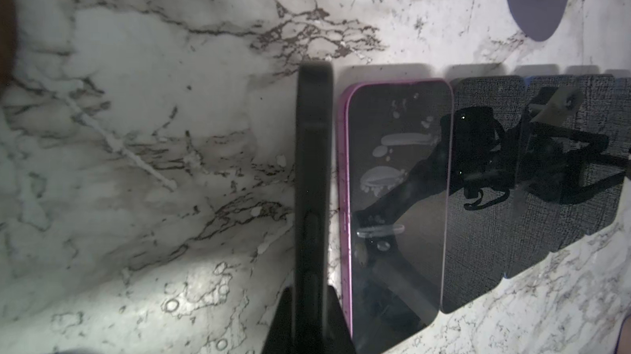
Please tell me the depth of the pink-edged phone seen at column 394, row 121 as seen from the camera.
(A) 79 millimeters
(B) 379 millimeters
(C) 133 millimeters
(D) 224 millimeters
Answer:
C
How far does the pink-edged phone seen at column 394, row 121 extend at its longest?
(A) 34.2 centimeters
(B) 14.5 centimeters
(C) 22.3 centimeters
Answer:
B
